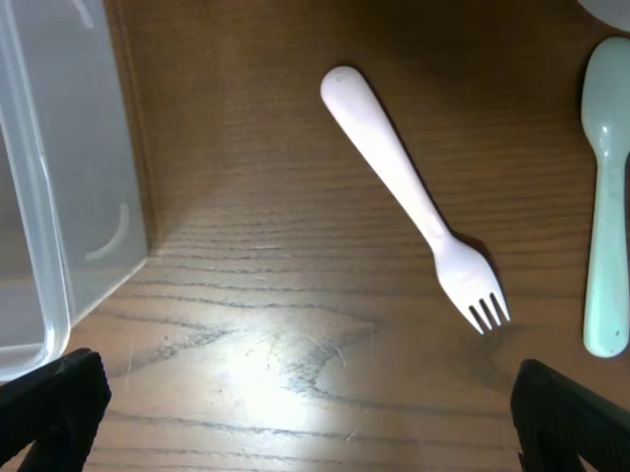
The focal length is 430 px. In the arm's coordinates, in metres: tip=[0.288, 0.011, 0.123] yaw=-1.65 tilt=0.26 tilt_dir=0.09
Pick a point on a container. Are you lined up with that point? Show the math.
Container: pixel (16, 244)
Where the gripper would land: (316, 256)
Error right in the image ≈ -0.170 m
Error up in the image ≈ 0.005 m
Image right, in the arm's axes = (cos(yaw), sin(yaw)) = (cos(-1.65), sin(-1.65)) = (-0.079, -0.997)
Image up, in the arm's axes = (-sin(yaw), cos(yaw)) = (0.997, -0.079)
Move = error right × image right + error up × image up = -0.170 × (-0.079, -0.997) + 0.005 × (0.997, -0.079) = (0.018, 0.169) m
Target = tip + move = (0.288, 0.011) + (0.018, 0.169) = (0.306, 0.180) m
Distance to move = √(0.018² + 0.169²) = 0.170 m
Lined up (within 0.02 m)? 0.170 ≥ 0.02, so no
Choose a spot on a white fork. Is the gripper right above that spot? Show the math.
White fork: pixel (469, 282)
Where the gripper would land: (316, 256)
Error right in the image ≈ 0.079 m
Error up in the image ≈ -0.010 m
Image right, in the arm's axes = (cos(yaw), sin(yaw)) = (cos(-1.65), sin(-1.65)) = (-0.079, -0.997)
Image up, in the arm's axes = (-sin(yaw), cos(yaw)) = (0.997, -0.079)
Move = error right × image right + error up × image up = 0.079 × (-0.079, -0.997) + (-0.010) × (0.997, -0.079) = (-0.016, -0.078) m
Target = tip + move = (0.288, 0.011) + (-0.016, -0.078) = (0.272, -0.067) m
Distance to move = √((-0.016)² + (-0.078)²) = 0.080 m
Lined up (within 0.02 m)? 0.080 ≥ 0.02, so no
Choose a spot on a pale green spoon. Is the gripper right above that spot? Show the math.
Pale green spoon: pixel (620, 80)
Where the gripper would land: (316, 256)
Error right in the image ≈ 0.140 m
Error up in the image ≈ 0.089 m
Image right, in the arm's axes = (cos(yaw), sin(yaw)) = (cos(-1.65), sin(-1.65)) = (-0.079, -0.997)
Image up, in the arm's axes = (-sin(yaw), cos(yaw)) = (0.997, -0.079)
Move = error right × image right + error up × image up = 0.140 × (-0.079, -0.997) + 0.089 × (0.997, -0.079) = (0.078, -0.147) m
Target = tip + move = (0.288, 0.011) + (0.078, -0.147) = (0.366, -0.136) m
Distance to move = √(0.078² + (-0.147)²) = 0.166 m
Lined up (within 0.02 m)? 0.166 ≥ 0.02, so no
